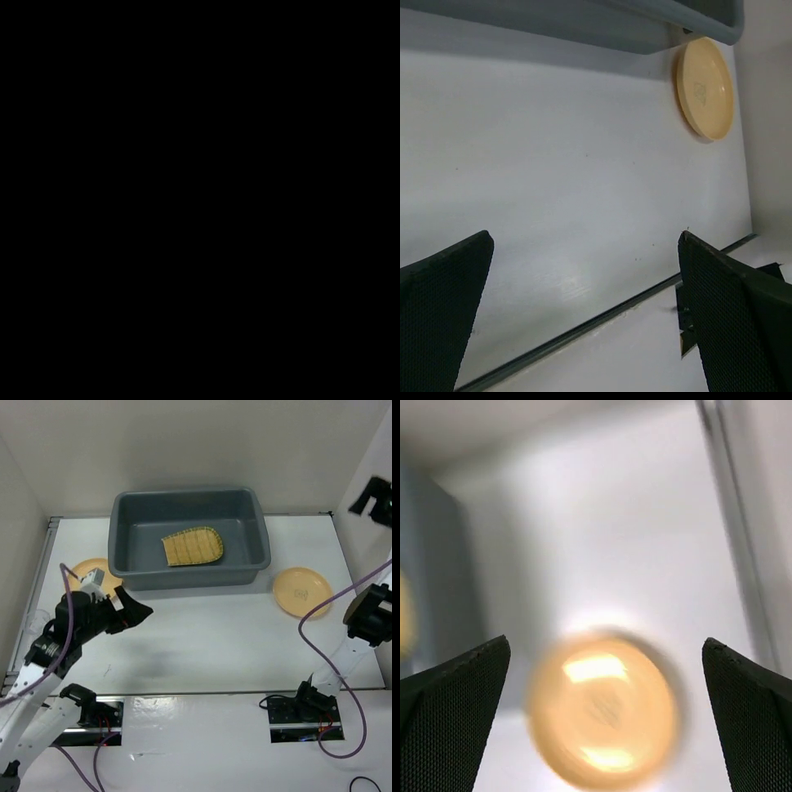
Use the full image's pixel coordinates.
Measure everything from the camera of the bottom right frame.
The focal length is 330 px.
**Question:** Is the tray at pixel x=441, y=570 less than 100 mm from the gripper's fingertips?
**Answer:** no

